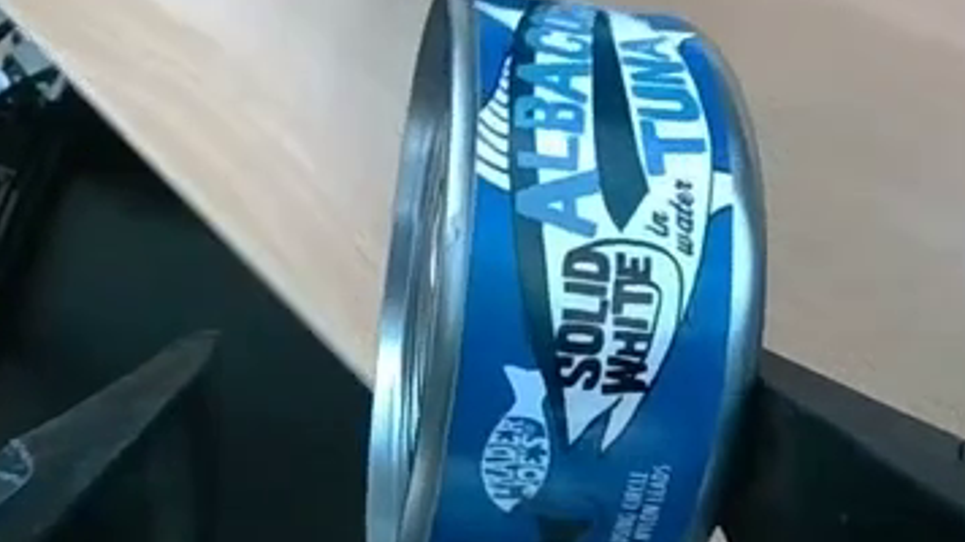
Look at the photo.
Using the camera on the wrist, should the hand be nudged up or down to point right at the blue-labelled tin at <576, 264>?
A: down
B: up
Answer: B
